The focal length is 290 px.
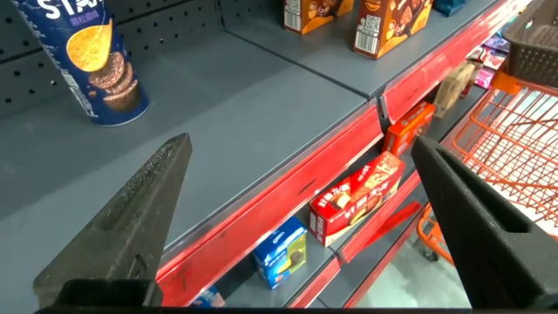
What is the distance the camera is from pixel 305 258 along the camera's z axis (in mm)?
580

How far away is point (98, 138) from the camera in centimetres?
29.2

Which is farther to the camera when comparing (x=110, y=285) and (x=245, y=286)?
(x=245, y=286)

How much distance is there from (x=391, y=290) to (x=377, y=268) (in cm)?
12.5

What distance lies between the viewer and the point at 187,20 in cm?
41.7

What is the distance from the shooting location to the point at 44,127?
307mm

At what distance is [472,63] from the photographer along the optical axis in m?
0.781

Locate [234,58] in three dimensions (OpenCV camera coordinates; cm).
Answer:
(-5.8, -13.9, 39.6)

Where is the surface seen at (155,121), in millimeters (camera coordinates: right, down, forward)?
(-130, -40, 307)

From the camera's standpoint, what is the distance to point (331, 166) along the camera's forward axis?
289 mm

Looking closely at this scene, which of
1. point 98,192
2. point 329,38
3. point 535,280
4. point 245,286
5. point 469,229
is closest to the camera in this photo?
point 535,280

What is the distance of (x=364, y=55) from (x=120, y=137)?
311 millimetres

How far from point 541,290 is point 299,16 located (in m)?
0.424

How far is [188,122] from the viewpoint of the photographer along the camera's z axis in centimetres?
30.3

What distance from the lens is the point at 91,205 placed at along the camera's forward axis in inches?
9.23

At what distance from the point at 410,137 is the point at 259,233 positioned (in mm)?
673

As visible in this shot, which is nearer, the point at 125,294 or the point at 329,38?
the point at 125,294

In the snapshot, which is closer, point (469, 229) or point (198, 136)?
point (469, 229)

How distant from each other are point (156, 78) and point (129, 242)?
338 mm

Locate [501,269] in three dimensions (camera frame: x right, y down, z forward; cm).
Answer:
(5.9, 2.9, 7.4)

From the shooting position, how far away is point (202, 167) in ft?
0.848

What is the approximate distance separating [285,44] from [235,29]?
0.324 ft

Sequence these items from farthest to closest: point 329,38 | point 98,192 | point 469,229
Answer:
point 329,38 > point 98,192 > point 469,229
